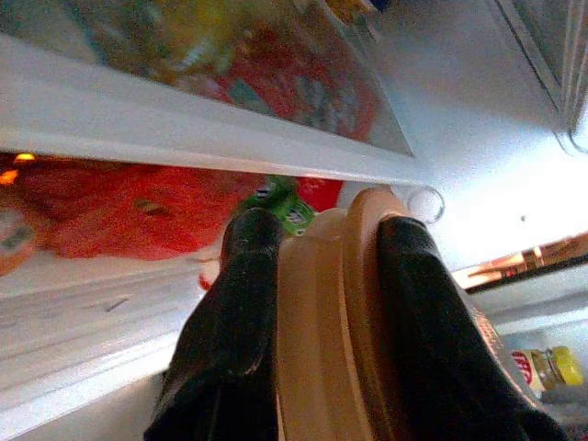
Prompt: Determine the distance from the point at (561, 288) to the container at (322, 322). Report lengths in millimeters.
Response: 436 mm

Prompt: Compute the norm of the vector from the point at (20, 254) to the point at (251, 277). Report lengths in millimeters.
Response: 244 mm

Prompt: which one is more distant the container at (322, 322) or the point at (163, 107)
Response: The point at (163, 107)

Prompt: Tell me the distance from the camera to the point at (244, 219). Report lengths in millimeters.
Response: 94 mm

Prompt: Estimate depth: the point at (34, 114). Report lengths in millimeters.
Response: 98 mm

